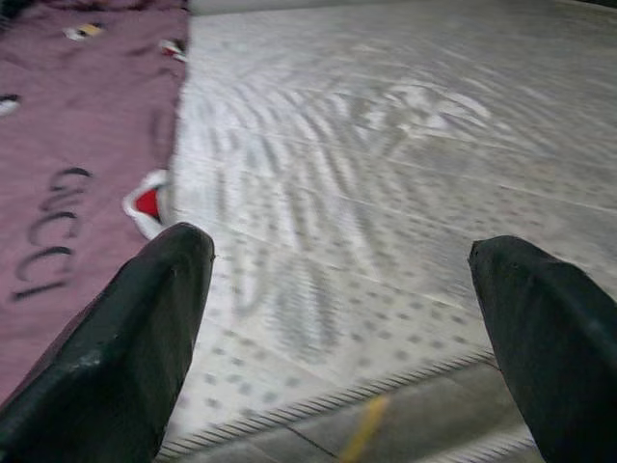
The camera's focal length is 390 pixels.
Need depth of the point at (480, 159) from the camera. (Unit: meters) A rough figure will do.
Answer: 0.50 m
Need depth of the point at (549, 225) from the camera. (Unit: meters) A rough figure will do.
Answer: 0.40 m
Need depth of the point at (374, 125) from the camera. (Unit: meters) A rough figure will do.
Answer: 0.59 m
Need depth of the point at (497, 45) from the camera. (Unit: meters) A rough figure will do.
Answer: 0.92 m
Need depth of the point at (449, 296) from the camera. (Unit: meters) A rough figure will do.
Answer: 0.33 m
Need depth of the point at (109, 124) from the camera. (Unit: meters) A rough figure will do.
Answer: 0.55 m
